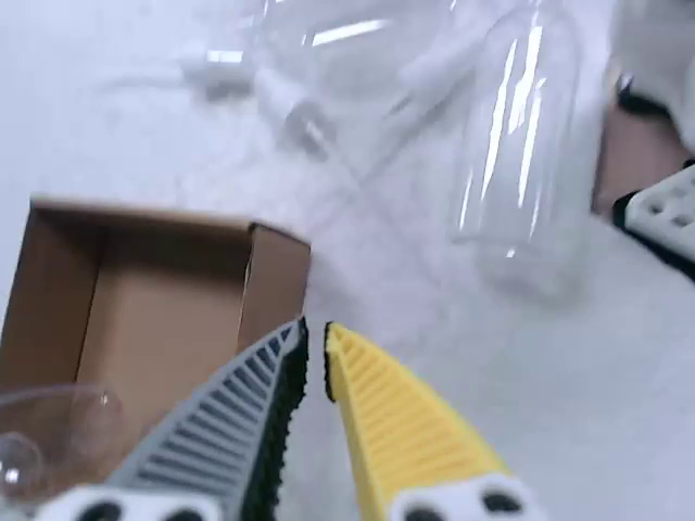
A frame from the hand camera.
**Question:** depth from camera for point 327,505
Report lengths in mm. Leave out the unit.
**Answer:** 244

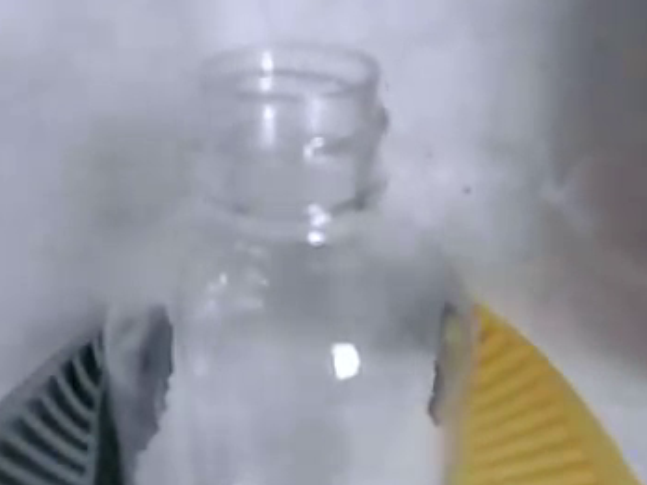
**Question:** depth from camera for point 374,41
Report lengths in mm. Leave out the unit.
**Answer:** 113

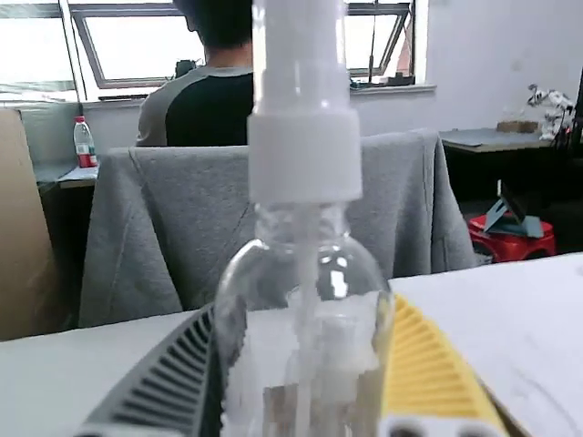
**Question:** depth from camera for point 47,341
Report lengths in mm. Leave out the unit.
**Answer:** 461

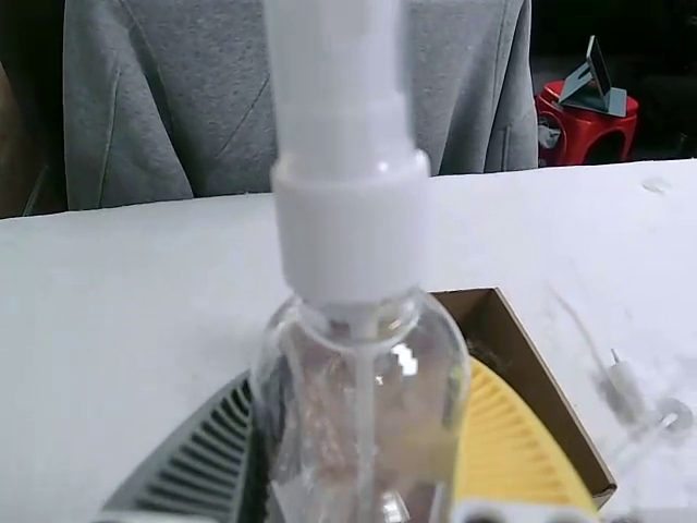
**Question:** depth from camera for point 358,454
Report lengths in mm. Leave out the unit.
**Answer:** 124

